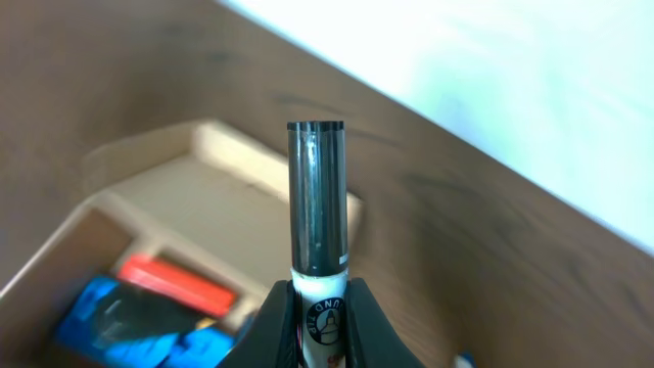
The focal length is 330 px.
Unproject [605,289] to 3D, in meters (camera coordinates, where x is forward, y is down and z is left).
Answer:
(0.402, 0.132, -0.345)

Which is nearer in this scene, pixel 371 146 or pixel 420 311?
pixel 420 311

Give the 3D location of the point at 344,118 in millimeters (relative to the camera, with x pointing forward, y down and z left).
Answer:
(451, -87, -28)

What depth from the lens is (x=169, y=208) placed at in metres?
0.272

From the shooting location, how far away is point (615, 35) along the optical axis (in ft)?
1.002

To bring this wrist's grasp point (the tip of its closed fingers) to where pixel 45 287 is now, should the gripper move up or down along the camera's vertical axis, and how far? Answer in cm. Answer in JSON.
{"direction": "down", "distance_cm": 4.9}

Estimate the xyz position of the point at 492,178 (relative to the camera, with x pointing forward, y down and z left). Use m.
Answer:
(0.446, -0.006, -0.227)

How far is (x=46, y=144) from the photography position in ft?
1.230

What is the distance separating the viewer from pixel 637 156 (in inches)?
14.41

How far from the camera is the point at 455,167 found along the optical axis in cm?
44.4

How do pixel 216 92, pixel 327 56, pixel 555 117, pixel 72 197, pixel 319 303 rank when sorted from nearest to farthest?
pixel 319 303 < pixel 72 197 < pixel 555 117 < pixel 216 92 < pixel 327 56

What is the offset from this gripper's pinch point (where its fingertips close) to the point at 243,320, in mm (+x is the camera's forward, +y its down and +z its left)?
(232, 102, 79)

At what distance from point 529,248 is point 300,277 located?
1.405 ft

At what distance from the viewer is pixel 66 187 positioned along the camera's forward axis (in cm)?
35.9

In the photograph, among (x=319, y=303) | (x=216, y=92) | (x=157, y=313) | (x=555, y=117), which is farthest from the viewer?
(x=216, y=92)

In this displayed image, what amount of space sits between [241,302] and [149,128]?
0.239 metres

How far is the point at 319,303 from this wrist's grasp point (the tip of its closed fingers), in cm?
2.2

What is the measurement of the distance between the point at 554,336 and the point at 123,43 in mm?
650

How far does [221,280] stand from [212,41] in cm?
33.8

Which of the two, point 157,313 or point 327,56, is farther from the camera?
point 327,56

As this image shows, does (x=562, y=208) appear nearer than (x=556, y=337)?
No

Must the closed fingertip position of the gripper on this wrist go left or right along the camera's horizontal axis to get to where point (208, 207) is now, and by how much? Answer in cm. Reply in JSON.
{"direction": "left", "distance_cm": 10.2}

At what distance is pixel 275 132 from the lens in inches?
16.75

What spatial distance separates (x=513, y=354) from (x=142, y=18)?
0.637m

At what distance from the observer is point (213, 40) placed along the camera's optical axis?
472 millimetres

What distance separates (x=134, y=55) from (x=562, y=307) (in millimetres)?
624

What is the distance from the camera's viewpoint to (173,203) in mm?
276
